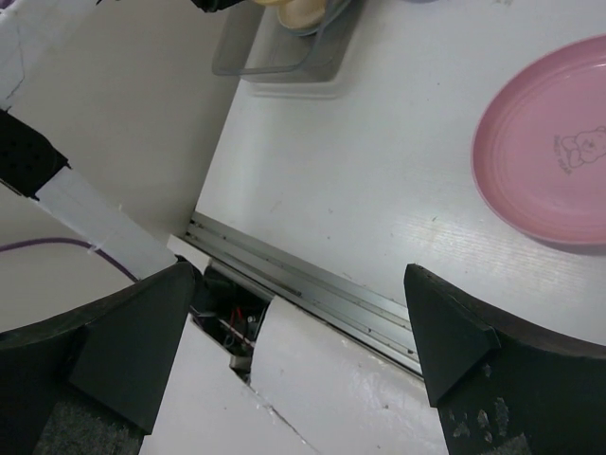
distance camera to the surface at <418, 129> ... 0.475 meters
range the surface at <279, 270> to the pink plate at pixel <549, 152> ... 0.395 meters
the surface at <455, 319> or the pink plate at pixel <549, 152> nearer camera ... The surface at <455, 319>
